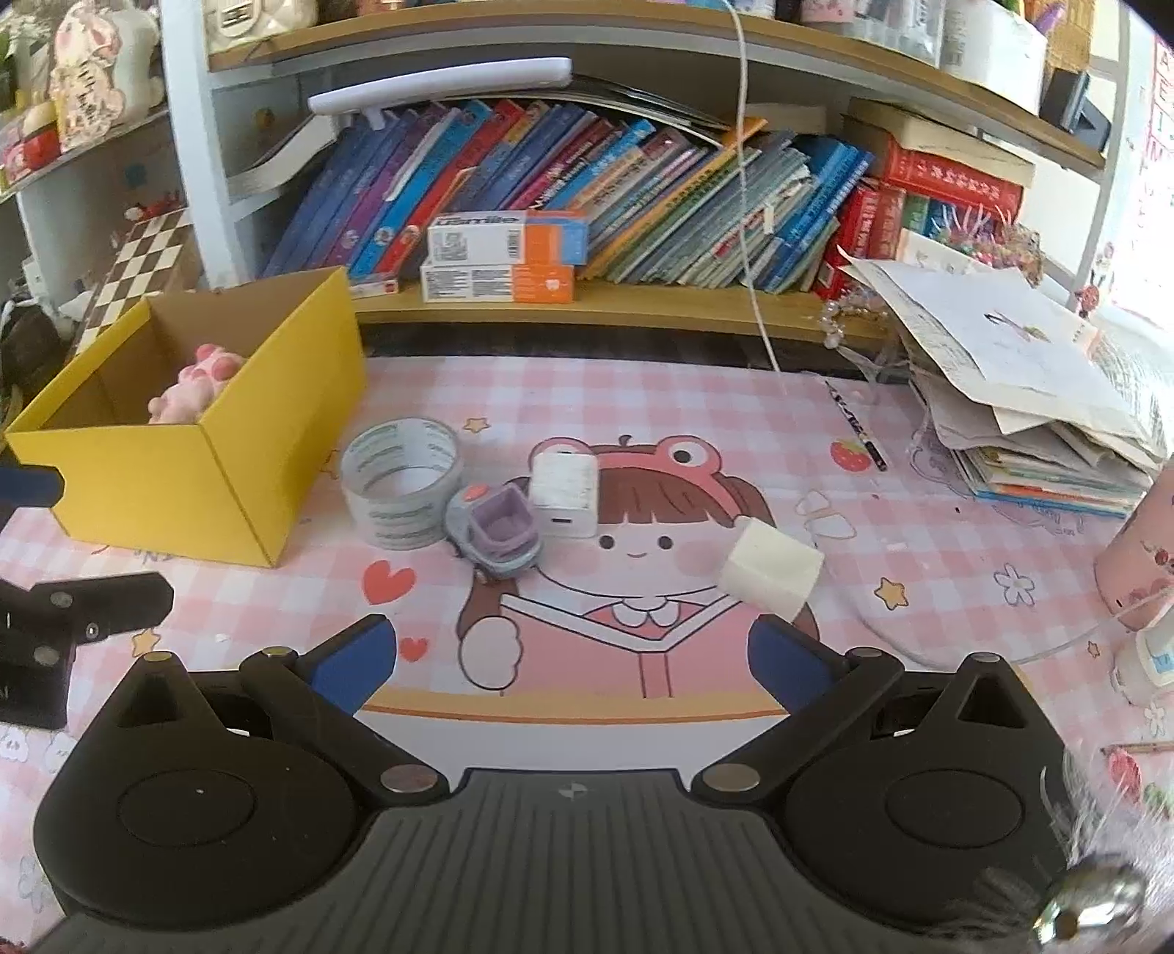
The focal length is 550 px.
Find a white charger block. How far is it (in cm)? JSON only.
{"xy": [563, 485], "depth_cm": 33.9}
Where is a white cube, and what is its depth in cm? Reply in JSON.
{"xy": [771, 569], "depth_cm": 28.9}
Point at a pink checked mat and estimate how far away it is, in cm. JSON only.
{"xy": [918, 514], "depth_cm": 35.7}
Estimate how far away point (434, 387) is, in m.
0.461
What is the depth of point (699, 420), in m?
0.432
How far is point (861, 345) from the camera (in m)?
0.480
